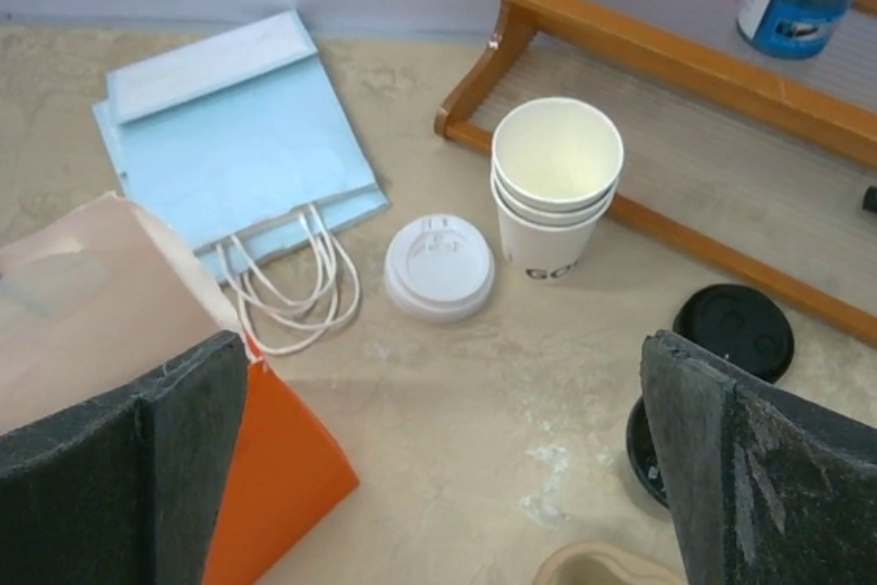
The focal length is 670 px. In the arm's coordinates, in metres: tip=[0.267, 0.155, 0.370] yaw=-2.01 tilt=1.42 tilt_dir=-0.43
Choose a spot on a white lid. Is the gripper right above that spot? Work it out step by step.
White lid: pixel (440, 256)
Where the gripper would land: (475, 561)
Error right in the image ≈ -0.023 m
Error up in the image ≈ 0.226 m
Image right, in the arm's axes = (cos(yaw), sin(yaw)) = (cos(-2.01), sin(-2.01)) = (-0.425, -0.905)
Image up, in the arm's axes = (-sin(yaw), cos(yaw)) = (0.905, -0.425)
Move = error right * image right + error up * image up = -0.023 * (-0.425, -0.905) + 0.226 * (0.905, -0.425) = (0.214, -0.075) m
New position = tip + move = (0.267, 0.155) + (0.214, -0.075) = (0.481, 0.080) m
Length of the move = sqrt(0.214^2 + (-0.075)^2) = 0.227 m
Lined up (within 0.02 m)? 0.227 >= 0.02, so no
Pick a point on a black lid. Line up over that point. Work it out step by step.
Black lid: pixel (730, 319)
Where the gripper would land: (475, 561)
Error right in the image ≈ 0.199 m
Error up in the image ≈ 0.166 m
Image right, in the arm's axes = (cos(yaw), sin(yaw)) = (cos(-2.01), sin(-2.01)) = (-0.425, -0.905)
Image up, in the arm's axes = (-sin(yaw), cos(yaw)) = (0.905, -0.425)
Move = error right * image right + error up * image up = 0.199 * (-0.425, -0.905) + 0.166 * (0.905, -0.425) = (0.066, -0.251) m
New position = tip + move = (0.267, 0.155) + (0.066, -0.251) = (0.333, -0.096) m
Length of the move = sqrt(0.066^2 + (-0.251)^2) = 0.260 m
Lined up already (within 0.02 m)? 0.260 >= 0.02, so no
